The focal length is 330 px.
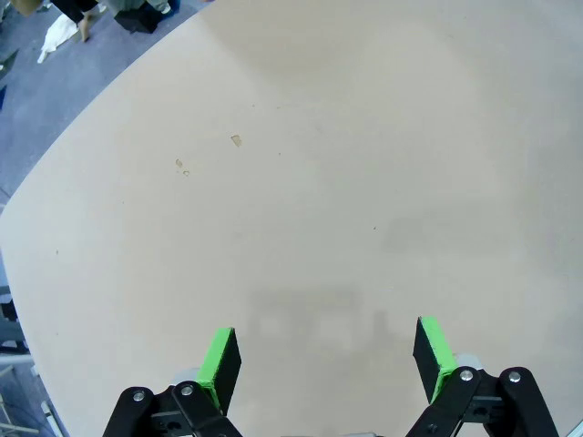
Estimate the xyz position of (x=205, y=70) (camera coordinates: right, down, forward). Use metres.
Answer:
(-0.085, -0.153, 0.301)

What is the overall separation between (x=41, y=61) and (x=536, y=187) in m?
2.84

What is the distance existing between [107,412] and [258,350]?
0.641ft

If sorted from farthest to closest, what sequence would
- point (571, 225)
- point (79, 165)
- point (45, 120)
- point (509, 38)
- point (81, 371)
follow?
point (45, 120), point (79, 165), point (81, 371), point (509, 38), point (571, 225)

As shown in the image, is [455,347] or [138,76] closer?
[455,347]

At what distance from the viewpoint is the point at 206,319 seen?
25.9cm

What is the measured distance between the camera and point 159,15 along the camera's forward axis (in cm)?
150.0

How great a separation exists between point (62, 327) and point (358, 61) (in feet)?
1.35

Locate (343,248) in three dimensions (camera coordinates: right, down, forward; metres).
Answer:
(0.040, 0.020, 0.244)

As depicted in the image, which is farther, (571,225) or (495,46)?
(495,46)

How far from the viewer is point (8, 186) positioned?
159.0cm

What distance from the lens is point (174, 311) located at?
266mm

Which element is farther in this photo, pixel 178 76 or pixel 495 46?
pixel 178 76

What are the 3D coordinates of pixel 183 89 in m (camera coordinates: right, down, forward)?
(-0.107, -0.134, 0.303)

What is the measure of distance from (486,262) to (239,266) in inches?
7.64

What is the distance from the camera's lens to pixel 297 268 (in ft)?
0.82

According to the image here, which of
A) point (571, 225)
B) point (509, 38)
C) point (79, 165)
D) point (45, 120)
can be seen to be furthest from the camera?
point (45, 120)

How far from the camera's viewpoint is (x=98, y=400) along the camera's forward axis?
0.27m

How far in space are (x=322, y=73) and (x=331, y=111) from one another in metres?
0.04

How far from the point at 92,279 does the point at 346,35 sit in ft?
1.14

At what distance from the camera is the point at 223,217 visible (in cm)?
27.0

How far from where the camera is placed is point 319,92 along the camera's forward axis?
0.27m

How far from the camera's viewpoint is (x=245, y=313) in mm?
252
